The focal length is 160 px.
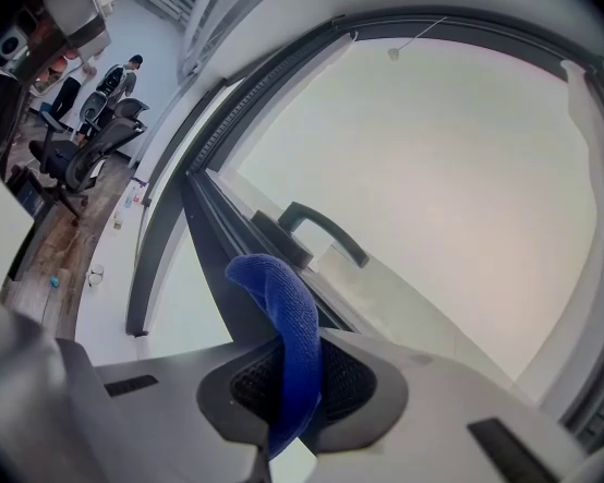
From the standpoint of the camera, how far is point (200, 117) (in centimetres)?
146.9

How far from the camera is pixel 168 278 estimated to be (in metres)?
0.513

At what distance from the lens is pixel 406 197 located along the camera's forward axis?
171 millimetres

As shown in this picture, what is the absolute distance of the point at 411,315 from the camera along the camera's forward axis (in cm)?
13.4

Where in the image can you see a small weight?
(391, 55)

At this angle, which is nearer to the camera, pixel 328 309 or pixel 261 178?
pixel 328 309

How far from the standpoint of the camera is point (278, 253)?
7.47 inches

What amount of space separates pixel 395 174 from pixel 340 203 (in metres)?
0.080

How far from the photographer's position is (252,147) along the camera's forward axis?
0.411 metres

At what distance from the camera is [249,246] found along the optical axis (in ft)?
0.631

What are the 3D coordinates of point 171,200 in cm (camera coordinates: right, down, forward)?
(-42.0, -13.9, 45.0)

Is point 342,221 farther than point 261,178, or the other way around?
point 261,178

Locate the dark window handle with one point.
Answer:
(333, 228)

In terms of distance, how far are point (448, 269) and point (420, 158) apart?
143mm

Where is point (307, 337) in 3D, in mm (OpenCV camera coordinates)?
(3, 48, 75)

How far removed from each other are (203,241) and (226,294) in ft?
0.398

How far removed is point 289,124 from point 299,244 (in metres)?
0.330

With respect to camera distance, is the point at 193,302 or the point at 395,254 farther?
the point at 193,302

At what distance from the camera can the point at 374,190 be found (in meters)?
0.196

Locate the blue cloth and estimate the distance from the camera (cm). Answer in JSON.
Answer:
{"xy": [282, 304], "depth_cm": 9.0}
